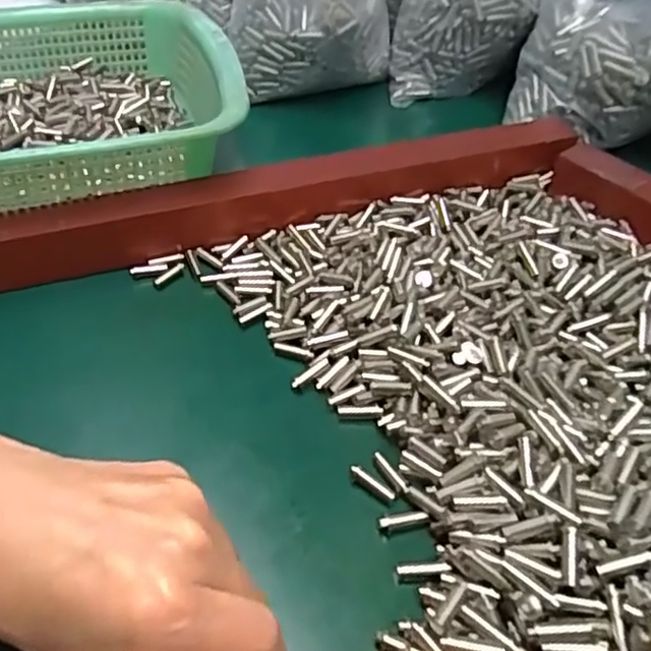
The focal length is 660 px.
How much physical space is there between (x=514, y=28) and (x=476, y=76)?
49 mm

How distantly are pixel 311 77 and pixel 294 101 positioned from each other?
0.097ft

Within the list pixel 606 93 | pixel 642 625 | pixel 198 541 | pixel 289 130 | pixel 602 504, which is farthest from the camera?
pixel 289 130

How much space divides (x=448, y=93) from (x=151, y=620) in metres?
0.460

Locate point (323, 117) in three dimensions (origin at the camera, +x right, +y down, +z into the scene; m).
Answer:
(-0.001, -0.173, 0.526)

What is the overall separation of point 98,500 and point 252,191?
211 mm

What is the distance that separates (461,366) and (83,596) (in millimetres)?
191

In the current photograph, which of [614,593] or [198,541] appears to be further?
[614,593]

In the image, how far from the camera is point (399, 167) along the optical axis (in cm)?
40.8

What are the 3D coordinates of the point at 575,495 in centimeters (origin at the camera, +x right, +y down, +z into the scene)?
(9.4, 6.2, 28.4)

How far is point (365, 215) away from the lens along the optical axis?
1.348 feet

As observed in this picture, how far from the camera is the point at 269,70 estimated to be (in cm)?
49.5

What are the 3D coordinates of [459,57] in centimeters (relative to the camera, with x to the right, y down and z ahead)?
(10.5, -21.2, 50.4)

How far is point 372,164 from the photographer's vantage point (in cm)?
40.3

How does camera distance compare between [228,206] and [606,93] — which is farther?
[606,93]

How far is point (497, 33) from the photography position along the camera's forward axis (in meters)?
0.487

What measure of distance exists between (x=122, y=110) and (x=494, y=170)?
0.259m

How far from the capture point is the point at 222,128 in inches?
13.97

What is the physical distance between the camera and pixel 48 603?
20.4cm

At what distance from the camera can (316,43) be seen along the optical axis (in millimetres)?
468

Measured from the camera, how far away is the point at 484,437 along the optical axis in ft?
0.984

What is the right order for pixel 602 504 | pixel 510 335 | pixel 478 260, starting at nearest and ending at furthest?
pixel 602 504
pixel 510 335
pixel 478 260
